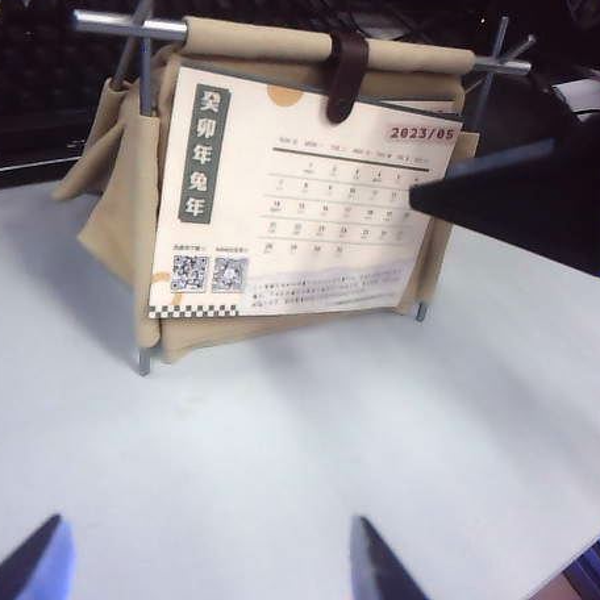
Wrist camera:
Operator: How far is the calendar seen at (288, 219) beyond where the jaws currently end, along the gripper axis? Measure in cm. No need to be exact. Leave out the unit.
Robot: 20
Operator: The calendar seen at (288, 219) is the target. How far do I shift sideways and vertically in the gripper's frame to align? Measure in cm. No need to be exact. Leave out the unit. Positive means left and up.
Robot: [-2, -3]
